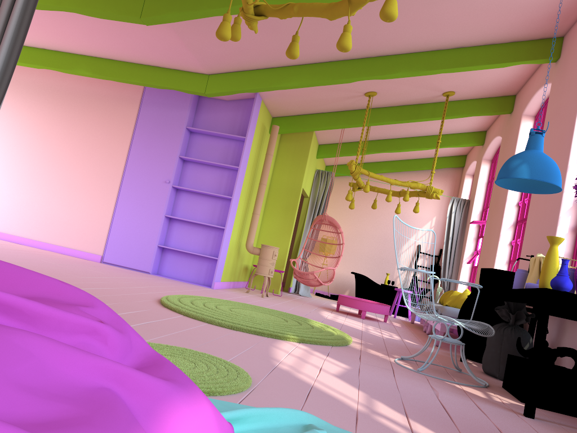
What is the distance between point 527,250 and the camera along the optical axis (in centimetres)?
599

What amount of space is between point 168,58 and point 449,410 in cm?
563

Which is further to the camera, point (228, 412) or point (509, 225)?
point (509, 225)

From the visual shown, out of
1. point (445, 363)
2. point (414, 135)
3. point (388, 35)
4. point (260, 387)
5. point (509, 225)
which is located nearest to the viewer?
point (260, 387)

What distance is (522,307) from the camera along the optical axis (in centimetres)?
471

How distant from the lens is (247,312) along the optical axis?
16.2 feet

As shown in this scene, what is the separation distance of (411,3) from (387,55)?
1234 millimetres

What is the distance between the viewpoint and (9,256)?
19.2 ft

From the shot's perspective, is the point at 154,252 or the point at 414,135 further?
the point at 414,135

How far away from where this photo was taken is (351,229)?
41.5ft

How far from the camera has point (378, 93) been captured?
26.0 ft

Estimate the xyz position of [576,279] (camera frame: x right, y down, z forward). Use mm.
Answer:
(1973, 391, 3421)

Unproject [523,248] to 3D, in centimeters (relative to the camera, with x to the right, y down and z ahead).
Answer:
(290, 32, 618)

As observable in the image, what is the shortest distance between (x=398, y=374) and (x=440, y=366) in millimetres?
1048

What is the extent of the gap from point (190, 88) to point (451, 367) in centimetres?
490

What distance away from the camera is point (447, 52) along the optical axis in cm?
648

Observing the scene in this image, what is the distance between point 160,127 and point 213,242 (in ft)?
6.50

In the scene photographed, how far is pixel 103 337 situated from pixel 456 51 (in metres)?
6.40

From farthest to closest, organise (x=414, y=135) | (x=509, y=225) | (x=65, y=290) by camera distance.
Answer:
(x=414, y=135)
(x=509, y=225)
(x=65, y=290)

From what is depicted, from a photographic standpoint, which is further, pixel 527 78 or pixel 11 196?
pixel 11 196

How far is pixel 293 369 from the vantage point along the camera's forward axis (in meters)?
3.02

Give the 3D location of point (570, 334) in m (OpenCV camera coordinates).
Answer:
(2.45, 0.97, 4.33)

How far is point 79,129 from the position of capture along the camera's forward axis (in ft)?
26.4
